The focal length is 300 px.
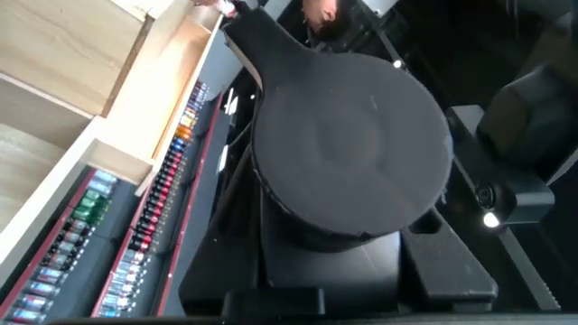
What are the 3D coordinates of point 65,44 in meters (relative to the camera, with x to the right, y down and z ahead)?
(-0.491, -0.263, 0.638)

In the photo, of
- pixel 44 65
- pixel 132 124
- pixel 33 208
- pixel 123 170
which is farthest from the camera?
pixel 132 124

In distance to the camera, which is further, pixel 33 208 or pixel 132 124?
pixel 132 124

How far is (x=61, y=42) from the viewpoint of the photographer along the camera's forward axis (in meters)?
0.635

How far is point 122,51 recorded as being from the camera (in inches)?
25.83

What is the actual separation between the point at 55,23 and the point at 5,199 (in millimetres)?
405

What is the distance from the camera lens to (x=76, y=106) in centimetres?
73.7

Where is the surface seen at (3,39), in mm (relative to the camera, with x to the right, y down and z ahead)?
(-612, -268, 623)

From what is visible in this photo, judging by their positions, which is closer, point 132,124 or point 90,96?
point 90,96

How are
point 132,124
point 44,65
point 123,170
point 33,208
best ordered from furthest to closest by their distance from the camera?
point 132,124 > point 123,170 > point 44,65 > point 33,208

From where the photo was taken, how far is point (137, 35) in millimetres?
637

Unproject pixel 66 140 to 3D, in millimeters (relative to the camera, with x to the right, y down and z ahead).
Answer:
(-600, -62, 785)

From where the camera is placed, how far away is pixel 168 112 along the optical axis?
114.4 centimetres

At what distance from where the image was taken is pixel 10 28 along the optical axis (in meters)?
0.610

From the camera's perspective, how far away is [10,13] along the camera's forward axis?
1.944 ft

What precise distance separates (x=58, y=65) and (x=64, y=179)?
27.8 centimetres

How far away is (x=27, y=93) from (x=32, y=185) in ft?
0.731

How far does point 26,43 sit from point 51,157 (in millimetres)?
288

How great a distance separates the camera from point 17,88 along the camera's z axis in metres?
0.683

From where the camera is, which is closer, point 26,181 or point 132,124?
point 26,181

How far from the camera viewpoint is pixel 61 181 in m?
0.588

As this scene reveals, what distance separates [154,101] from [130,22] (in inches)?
22.65

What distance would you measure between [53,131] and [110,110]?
18.0cm
